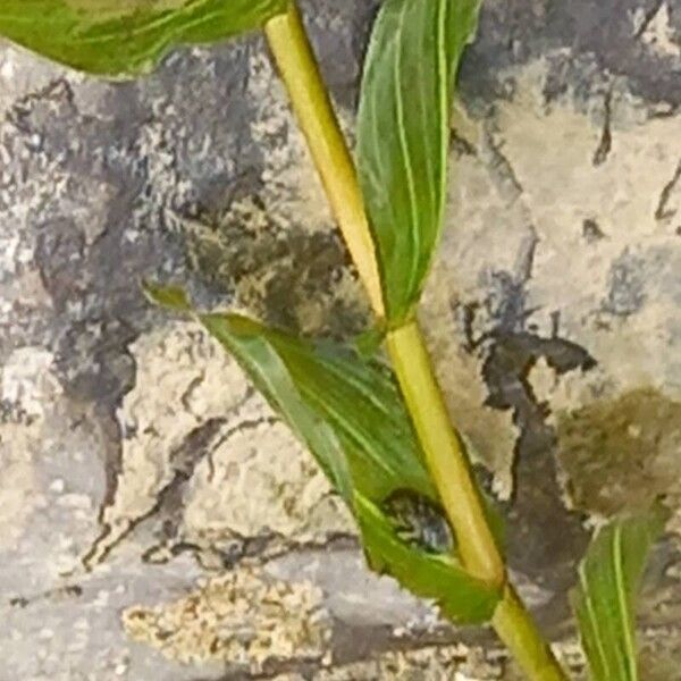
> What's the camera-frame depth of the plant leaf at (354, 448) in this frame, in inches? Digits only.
9.5
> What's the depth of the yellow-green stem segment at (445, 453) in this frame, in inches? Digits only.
9.2
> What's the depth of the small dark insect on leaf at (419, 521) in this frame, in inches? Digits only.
9.4
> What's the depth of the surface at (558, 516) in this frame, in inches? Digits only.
10.9
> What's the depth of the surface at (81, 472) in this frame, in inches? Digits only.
10.5
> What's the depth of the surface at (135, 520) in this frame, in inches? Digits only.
10.7
